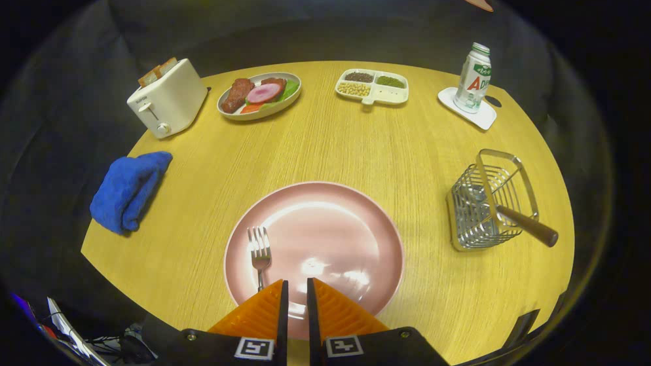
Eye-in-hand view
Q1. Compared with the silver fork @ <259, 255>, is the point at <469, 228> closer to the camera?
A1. yes

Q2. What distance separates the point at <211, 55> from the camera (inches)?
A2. around 22.7 in

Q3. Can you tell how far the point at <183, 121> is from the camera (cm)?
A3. around 39.8 cm

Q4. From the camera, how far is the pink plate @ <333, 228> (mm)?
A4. around 246 mm

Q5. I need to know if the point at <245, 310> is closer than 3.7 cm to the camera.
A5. no

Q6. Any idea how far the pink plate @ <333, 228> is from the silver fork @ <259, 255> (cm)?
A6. around 9.4 cm

